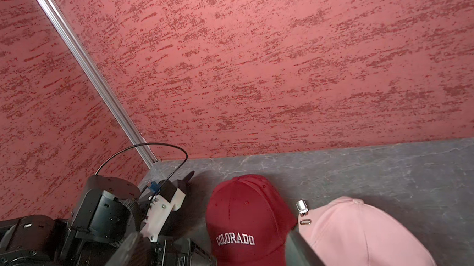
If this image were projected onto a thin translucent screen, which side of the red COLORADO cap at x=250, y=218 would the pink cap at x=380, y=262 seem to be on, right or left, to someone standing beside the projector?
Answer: Right.
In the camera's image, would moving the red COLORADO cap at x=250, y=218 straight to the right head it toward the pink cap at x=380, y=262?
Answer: Yes.
